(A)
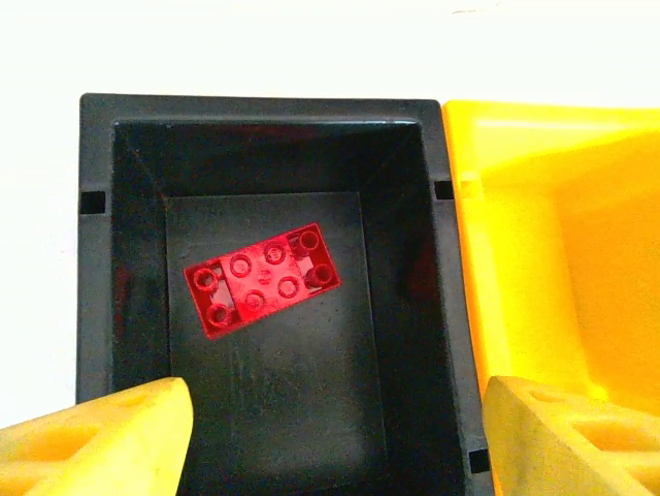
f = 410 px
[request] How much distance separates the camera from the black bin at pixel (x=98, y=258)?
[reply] 115 millimetres
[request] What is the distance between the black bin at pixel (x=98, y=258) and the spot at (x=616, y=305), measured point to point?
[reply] 232 millimetres
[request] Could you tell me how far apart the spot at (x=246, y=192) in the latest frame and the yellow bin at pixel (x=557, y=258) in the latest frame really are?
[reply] 178 millimetres
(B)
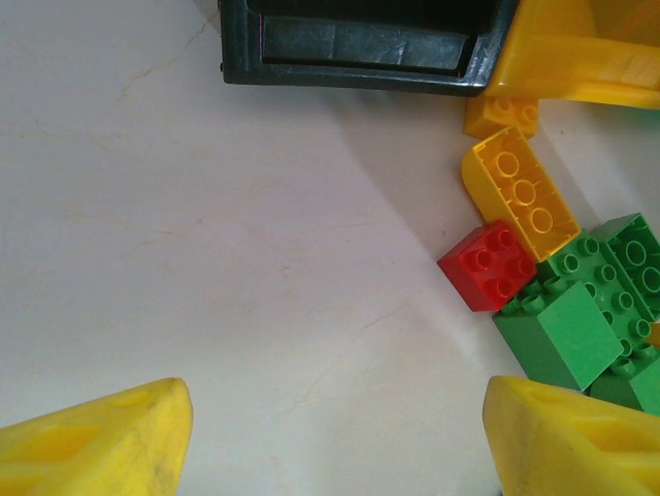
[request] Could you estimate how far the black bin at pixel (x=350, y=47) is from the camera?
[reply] 167 millimetres
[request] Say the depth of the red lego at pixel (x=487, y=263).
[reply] 184 millimetres
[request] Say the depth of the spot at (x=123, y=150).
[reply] 173 millimetres
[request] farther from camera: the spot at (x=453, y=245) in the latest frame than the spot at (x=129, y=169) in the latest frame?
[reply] yep
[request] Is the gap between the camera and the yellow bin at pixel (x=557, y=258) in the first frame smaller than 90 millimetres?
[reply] nope
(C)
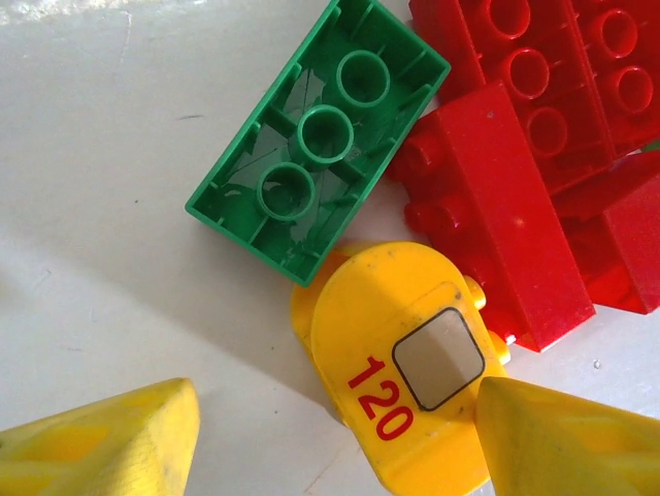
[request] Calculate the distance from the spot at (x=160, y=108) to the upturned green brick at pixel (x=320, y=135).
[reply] 42 millimetres
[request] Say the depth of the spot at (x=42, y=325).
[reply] 99 millimetres
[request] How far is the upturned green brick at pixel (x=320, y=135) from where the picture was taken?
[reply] 104 millimetres
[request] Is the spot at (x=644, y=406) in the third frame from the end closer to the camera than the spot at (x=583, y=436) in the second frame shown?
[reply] nope
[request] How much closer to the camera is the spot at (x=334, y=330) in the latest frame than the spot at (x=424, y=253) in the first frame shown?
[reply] 65 millimetres
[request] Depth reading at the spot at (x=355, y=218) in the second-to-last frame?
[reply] 195 millimetres
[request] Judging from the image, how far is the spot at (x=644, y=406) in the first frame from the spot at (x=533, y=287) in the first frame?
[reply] 73 millimetres
